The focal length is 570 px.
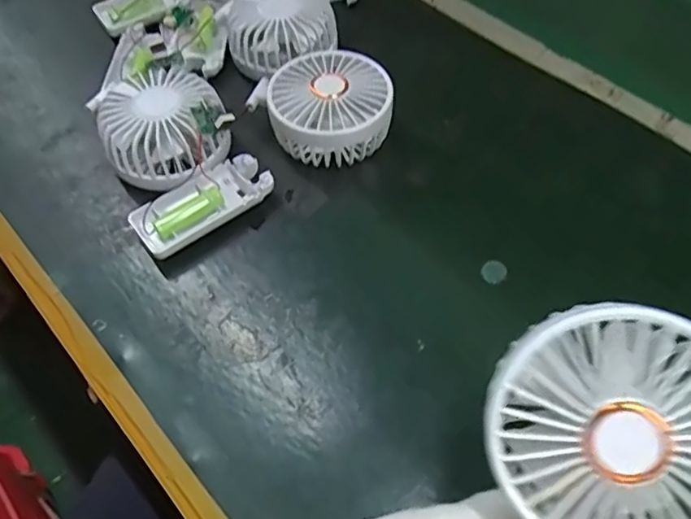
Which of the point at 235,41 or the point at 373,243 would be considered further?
the point at 235,41

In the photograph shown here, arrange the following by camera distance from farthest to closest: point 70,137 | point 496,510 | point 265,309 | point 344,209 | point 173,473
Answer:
point 70,137 → point 344,209 → point 265,309 → point 173,473 → point 496,510

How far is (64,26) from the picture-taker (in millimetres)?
543

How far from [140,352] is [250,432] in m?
0.086

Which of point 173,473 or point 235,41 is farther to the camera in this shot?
point 235,41

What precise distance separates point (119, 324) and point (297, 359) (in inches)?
4.46

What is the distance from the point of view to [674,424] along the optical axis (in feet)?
0.626

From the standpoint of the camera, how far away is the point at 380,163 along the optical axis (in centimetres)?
41.8

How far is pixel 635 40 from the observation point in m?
0.654

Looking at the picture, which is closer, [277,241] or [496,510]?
[496,510]

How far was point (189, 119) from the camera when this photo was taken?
15.18 inches

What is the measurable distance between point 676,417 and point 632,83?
604mm

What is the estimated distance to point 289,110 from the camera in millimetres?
397

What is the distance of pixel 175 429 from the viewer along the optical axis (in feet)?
1.043

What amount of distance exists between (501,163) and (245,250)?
19.6 centimetres

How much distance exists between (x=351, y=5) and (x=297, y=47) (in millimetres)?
101

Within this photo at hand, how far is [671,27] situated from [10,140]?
2.214ft

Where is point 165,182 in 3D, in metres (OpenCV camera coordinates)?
(-0.124, -0.053, 0.394)

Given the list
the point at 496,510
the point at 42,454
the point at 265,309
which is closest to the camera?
the point at 496,510

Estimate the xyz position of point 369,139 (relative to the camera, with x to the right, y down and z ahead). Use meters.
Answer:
(0.017, -0.084, 0.401)

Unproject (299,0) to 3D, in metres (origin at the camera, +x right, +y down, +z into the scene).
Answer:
(-0.038, -0.214, 0.473)

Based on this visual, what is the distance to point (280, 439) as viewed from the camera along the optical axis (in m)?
0.314

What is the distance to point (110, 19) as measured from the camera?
0.507m
